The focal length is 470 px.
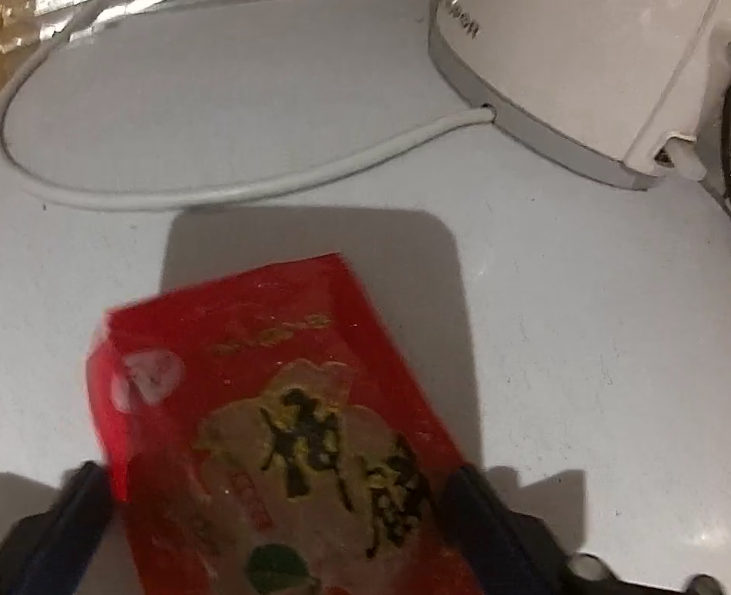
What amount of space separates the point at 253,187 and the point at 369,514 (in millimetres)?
108

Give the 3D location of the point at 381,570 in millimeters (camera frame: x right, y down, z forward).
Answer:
(5, 58, 90)

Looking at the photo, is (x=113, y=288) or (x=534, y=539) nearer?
(x=534, y=539)

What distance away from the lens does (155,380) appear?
0.100m

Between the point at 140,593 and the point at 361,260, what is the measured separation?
0.378 feet

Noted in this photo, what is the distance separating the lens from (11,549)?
5.7cm

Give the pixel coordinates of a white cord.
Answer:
(212, 194)

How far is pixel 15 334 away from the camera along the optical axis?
0.116 meters

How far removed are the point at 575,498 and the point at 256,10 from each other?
0.884ft

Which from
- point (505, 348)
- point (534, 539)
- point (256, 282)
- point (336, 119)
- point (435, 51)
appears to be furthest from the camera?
point (435, 51)

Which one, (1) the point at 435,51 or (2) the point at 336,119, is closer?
(2) the point at 336,119

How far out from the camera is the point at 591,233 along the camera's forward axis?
6.97 inches

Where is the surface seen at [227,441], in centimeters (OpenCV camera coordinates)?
(-2.9, 3.1, 9.6)

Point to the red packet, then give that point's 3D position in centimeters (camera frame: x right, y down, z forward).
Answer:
[279, 505], at (-1.7, 4.3, 9.1)

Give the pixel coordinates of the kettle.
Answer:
(616,5)

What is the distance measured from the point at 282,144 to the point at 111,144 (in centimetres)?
6.8

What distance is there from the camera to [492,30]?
17.2 cm

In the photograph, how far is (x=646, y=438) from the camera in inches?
5.38

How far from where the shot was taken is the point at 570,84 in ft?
0.536

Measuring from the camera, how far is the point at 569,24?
14.7cm
